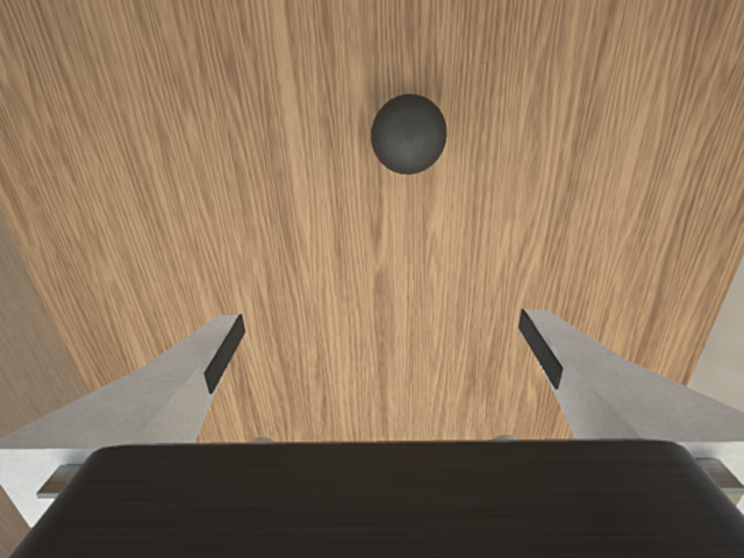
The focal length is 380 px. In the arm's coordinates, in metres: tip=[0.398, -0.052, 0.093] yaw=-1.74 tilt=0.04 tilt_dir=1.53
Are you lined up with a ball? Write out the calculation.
Ball: at (408, 134)
Where the gripper would land: (386, 191)
Offset right in the image ≈ 0.011 m
Offset up in the image ≈ 0.040 m
Image right, in the arm's axes = (cos(yaw), sin(yaw)) = (cos(-1.74), sin(-1.74)) = (-0.168, -0.986)
Image up, in the arm's axes = (-sin(yaw), cos(yaw)) = (0.986, -0.168)
Move = offset right · image right + offset up · image up = 0.011 · (-0.168, -0.986) + 0.040 · (0.986, -0.168) = (0.038, -0.018) m
Goal = tip + move = (0.398, -0.052) + (0.038, -0.018) = (0.436, -0.070) m
Distance to move = √(0.038² + (-0.018)²) = 0.042 m
Lined up (within 0.02 m)? 0.042 ≥ 0.02, so no
